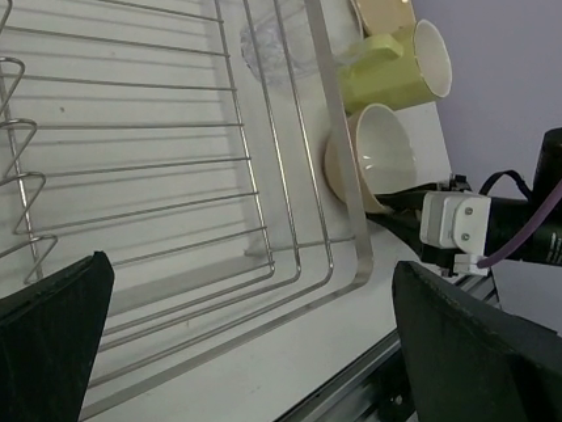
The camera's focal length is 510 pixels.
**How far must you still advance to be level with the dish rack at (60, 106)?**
about 18.8 centimetres

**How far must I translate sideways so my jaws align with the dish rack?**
13.8 centimetres to the left

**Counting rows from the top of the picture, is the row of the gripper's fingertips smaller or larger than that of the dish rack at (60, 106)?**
larger

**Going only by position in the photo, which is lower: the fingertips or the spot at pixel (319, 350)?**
the spot at pixel (319, 350)

